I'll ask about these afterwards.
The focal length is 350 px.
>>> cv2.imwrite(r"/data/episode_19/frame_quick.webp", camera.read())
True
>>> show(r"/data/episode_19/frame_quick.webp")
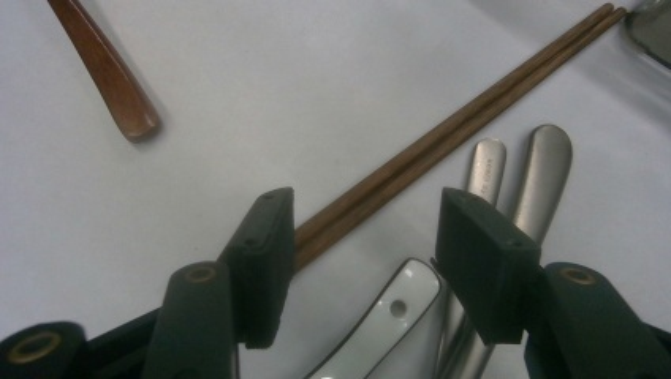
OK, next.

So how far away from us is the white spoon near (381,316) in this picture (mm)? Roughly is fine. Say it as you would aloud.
One hundred twenty-six millimetres.

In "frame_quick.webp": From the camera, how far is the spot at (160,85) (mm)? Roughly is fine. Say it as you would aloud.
One hundred forty-eight millimetres.

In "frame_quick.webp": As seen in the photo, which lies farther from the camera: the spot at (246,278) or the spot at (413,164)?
The spot at (413,164).

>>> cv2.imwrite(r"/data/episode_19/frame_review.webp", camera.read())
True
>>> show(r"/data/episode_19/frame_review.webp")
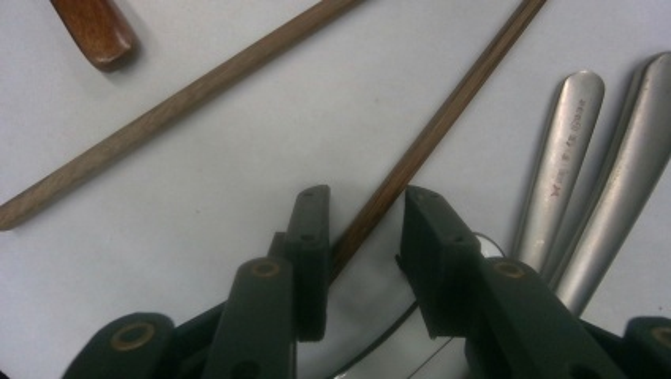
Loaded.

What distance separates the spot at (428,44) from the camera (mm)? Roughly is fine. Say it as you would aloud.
One hundred five millimetres.

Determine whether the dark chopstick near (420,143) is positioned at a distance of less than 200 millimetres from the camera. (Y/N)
Y.

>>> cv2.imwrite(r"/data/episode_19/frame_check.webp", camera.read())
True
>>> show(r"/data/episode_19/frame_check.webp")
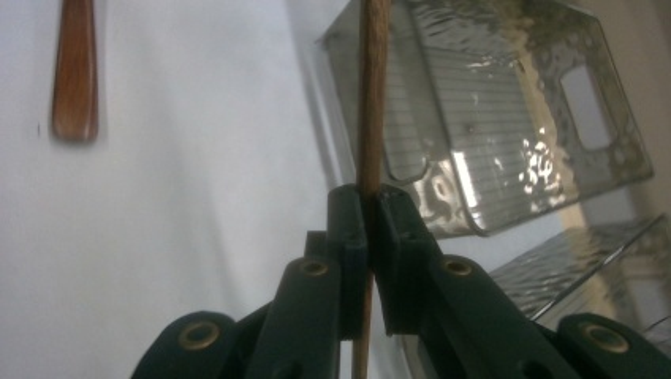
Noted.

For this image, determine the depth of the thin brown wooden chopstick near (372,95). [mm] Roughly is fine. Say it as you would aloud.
Seventy-five millimetres.

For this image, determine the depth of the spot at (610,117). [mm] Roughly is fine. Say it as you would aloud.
Three hundred eleven millimetres.

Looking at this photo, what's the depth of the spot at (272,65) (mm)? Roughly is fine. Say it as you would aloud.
Two hundred eight millimetres.

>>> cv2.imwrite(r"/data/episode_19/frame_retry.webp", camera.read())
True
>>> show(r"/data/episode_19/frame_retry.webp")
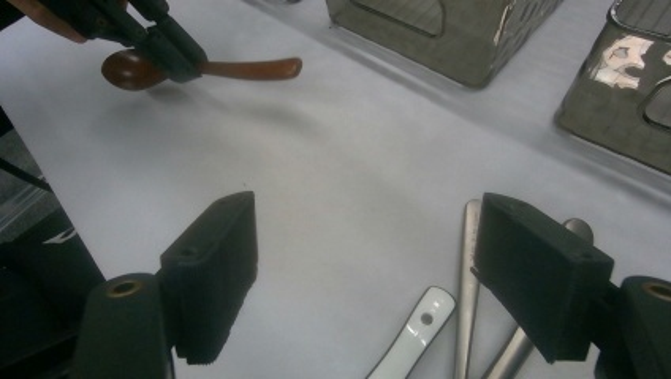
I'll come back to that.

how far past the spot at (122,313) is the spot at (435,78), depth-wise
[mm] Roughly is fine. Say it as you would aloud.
One hundred ninety-five millimetres.

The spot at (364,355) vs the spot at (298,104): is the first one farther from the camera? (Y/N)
N.

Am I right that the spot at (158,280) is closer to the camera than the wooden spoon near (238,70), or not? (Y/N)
Y.

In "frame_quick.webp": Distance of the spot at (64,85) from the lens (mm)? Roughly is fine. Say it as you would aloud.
One hundred fifty-one millimetres.

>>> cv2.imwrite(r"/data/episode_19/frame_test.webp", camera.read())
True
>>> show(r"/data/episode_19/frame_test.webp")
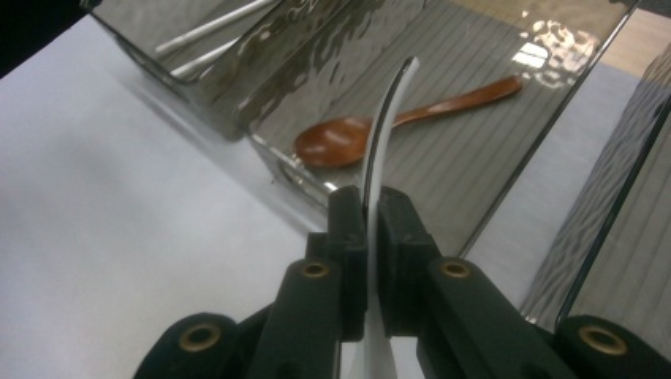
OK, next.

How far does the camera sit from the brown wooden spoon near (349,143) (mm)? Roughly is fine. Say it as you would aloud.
Two hundred fifty-two millimetres.

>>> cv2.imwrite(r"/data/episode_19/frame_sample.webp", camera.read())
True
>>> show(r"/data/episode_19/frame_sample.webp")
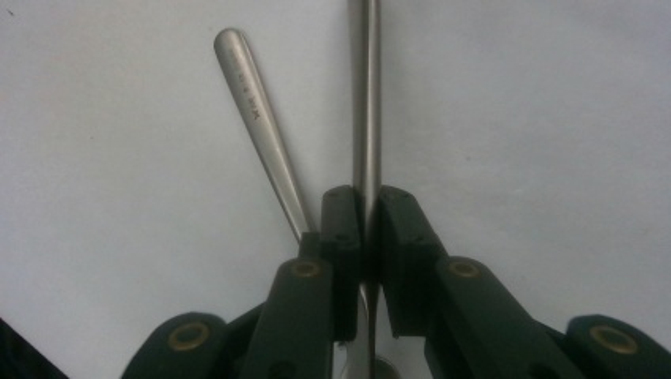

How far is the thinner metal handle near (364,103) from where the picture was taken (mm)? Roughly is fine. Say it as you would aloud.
Ninety-two millimetres.

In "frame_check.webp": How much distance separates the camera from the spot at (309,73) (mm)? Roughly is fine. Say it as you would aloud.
Two hundred twenty-one millimetres.

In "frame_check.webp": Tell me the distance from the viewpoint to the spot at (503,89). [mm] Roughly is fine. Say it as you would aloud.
Three hundred thirty-seven millimetres.

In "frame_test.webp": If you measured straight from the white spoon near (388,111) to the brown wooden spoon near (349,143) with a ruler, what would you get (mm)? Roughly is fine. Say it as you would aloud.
One hundred forty-two millimetres.

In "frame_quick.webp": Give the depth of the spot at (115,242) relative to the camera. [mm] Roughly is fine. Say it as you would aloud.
One hundred forty-one millimetres.

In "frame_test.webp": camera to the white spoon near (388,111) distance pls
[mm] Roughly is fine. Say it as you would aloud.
One hundred eleven millimetres.

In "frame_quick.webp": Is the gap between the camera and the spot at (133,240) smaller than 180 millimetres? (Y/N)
Y.

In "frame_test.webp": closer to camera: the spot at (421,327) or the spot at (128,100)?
The spot at (421,327).

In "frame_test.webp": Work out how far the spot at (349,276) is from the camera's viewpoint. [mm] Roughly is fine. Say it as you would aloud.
Seventy-five millimetres.

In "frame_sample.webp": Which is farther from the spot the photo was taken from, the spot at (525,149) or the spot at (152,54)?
The spot at (152,54).

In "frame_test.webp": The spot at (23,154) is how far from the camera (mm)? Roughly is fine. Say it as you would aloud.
Three hundred twenty-five millimetres.

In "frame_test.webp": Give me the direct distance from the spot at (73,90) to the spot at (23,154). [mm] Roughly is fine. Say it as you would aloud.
Seventy-eight millimetres.

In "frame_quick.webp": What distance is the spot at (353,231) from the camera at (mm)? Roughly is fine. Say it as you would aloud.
One hundred thirty-eight millimetres.

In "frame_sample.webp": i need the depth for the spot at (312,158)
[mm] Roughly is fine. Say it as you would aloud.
One hundred twenty-nine millimetres.

